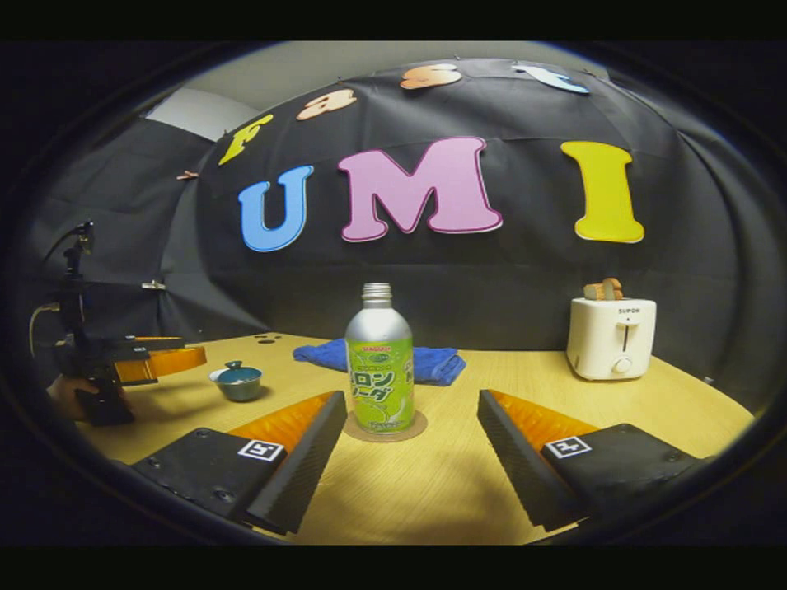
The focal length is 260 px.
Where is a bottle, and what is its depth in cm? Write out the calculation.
Pixel: (380, 364)
Edges: (347, 361), (413, 356)
Size in the image = √((413 - 347)² + (361 - 356)²) = 66 px
True size ≈ 6.7 cm
Depth = focal length × true size / size in the image = 260 × 6.7 / 66 = 26.4 cm
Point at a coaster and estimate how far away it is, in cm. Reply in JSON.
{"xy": [388, 437], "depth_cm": 25.9}
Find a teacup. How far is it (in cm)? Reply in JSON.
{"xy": [237, 380], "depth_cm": 30.0}
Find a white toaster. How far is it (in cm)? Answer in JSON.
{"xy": [611, 335], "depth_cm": 32.6}
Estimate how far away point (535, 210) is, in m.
0.493
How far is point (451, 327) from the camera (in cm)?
61.8
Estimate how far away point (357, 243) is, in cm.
63.0
